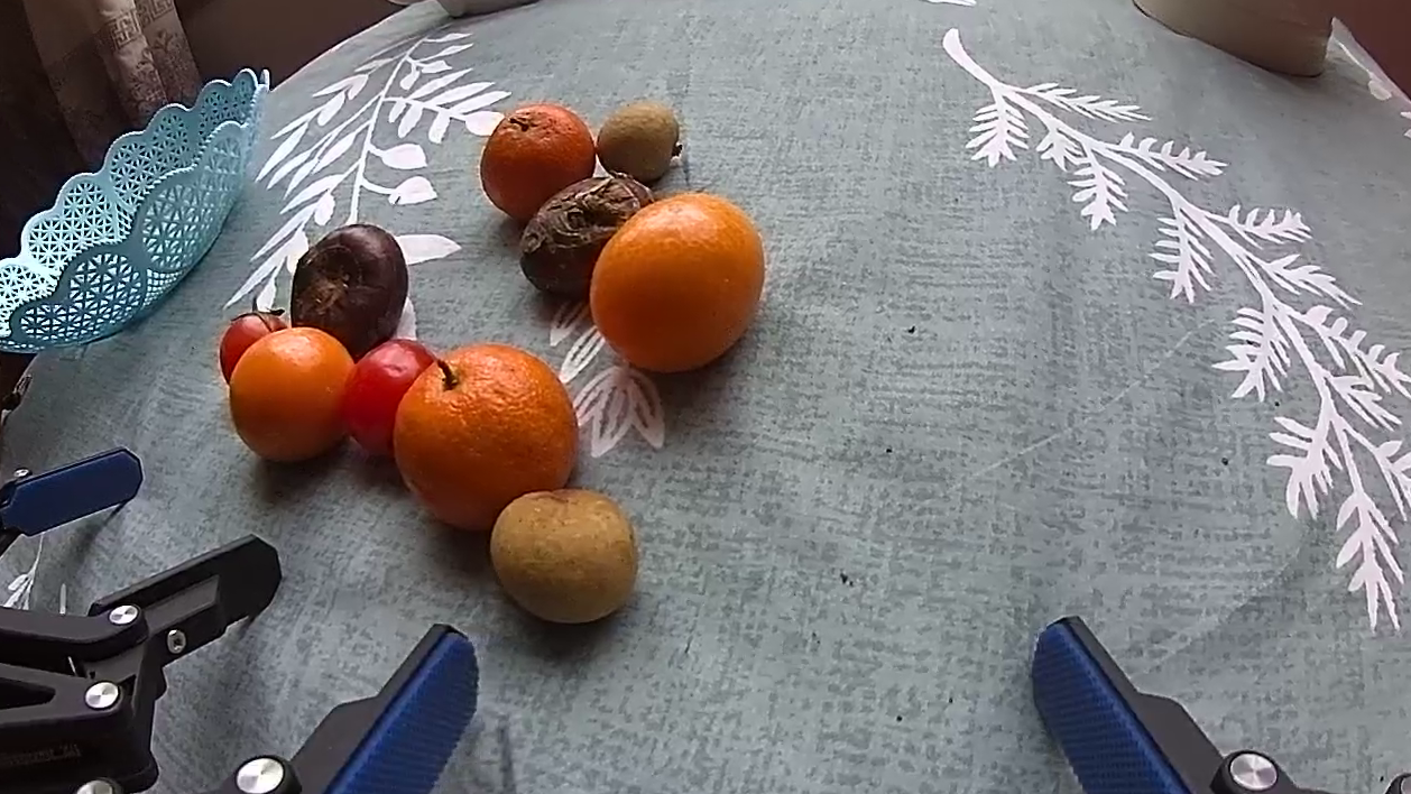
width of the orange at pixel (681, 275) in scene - 4 cm.
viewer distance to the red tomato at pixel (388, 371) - 15 cm.
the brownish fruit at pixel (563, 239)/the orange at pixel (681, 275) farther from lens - The brownish fruit.
